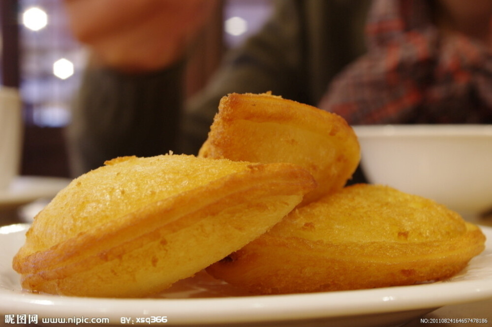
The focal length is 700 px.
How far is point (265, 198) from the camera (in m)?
0.182
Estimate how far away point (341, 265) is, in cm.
19.4
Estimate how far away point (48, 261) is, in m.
0.182
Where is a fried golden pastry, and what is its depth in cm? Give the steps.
Pixel: (153, 221)
Opposite edges: (13, 263), (310, 177)
Apparent span = sqrt((310 - 13)**2 + (263 - 177)**2) = 309 px
True span ~ 8.0 cm
Distance from the camera = focal length * true span / apparent span = 700 * 8.0 / 309 = 18.1 cm
